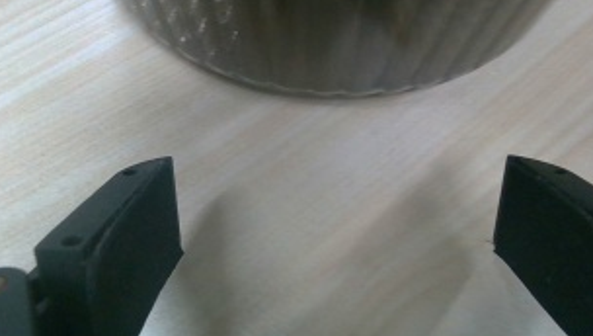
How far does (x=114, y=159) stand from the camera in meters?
0.120

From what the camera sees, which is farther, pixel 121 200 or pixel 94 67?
pixel 94 67

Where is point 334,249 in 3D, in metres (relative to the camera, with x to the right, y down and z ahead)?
(0.010, 0.021, 0.111)

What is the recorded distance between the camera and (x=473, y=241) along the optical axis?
4.46 inches

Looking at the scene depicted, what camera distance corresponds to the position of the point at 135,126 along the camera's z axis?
125 millimetres

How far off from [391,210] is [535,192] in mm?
41

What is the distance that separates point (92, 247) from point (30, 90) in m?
0.090

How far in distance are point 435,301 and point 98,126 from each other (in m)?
0.105

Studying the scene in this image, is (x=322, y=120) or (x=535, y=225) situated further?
(x=322, y=120)

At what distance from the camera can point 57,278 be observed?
0.061m

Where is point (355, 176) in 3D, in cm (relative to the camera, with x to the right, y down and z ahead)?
(1.7, 0.2, 12.0)

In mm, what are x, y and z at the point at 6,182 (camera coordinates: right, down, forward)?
(-80, 4, 116)

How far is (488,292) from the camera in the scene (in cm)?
10.8

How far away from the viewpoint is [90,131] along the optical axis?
0.405 ft

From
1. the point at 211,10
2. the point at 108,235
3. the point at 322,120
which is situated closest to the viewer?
the point at 108,235

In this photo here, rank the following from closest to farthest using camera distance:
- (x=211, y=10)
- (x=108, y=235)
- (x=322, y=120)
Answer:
1. (x=108, y=235)
2. (x=211, y=10)
3. (x=322, y=120)

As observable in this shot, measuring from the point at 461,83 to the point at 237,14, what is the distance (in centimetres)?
7.5

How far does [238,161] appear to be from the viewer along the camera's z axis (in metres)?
0.121

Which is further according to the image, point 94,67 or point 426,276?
point 94,67

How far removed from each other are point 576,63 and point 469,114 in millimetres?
45

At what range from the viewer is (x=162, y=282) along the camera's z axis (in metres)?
0.096

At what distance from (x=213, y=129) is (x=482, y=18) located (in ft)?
0.256

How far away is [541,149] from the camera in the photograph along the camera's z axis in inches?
4.94
